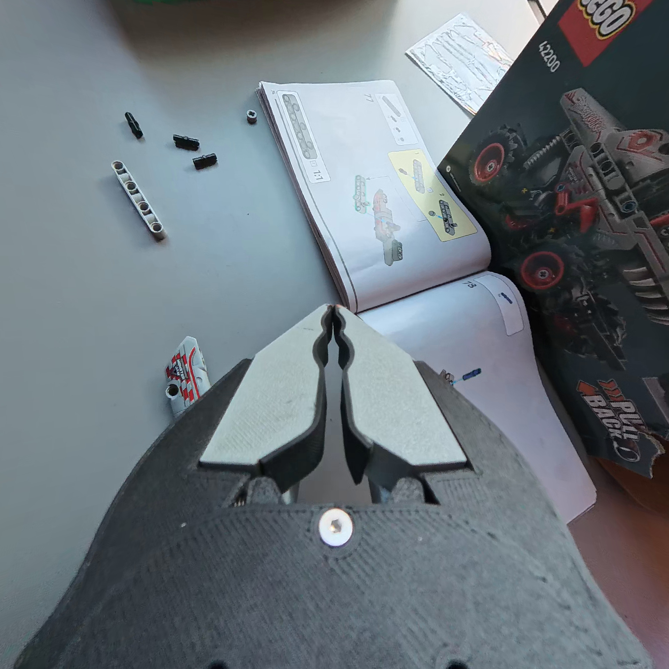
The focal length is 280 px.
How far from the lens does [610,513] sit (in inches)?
8.25

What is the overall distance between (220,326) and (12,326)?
107 millimetres

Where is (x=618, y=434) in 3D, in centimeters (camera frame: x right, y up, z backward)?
(19.0, -6.7, -18.8)

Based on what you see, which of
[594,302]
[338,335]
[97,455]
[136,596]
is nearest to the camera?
[136,596]

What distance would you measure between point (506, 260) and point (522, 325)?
51 mm

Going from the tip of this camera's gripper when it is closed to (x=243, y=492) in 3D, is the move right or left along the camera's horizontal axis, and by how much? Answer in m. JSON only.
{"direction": "left", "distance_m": 0.019}

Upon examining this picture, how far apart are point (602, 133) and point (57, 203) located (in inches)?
12.18

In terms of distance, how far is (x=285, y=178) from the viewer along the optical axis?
0.21m

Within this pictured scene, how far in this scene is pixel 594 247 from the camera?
164 millimetres

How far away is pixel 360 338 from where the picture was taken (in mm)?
108

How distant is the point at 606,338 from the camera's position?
0.576ft

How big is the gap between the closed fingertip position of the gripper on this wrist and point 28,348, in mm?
168

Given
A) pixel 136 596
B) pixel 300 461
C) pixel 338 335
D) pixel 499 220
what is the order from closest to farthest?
pixel 136 596 < pixel 300 461 < pixel 338 335 < pixel 499 220

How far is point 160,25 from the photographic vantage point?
0.22 meters

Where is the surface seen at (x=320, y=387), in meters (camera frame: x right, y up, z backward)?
(-0.004, -0.016, -0.086)

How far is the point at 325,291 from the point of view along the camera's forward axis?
7.85 inches

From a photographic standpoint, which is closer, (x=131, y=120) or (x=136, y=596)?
(x=136, y=596)

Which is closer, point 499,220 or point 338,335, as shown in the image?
point 338,335

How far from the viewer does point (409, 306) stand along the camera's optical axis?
0.661 ft

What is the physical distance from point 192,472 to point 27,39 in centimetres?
31.7

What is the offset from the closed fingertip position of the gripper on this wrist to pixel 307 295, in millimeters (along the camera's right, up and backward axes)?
(-19, 13, -43)

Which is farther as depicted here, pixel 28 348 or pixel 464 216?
pixel 464 216

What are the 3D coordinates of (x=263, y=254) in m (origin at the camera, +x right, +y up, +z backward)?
(-0.049, 0.056, -0.195)

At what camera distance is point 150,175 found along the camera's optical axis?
189 millimetres

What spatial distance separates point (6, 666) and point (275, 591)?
0.19 metres

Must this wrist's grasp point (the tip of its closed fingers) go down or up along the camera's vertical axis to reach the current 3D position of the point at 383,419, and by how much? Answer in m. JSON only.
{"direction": "down", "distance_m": 0.037}

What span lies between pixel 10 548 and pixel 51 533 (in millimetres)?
16
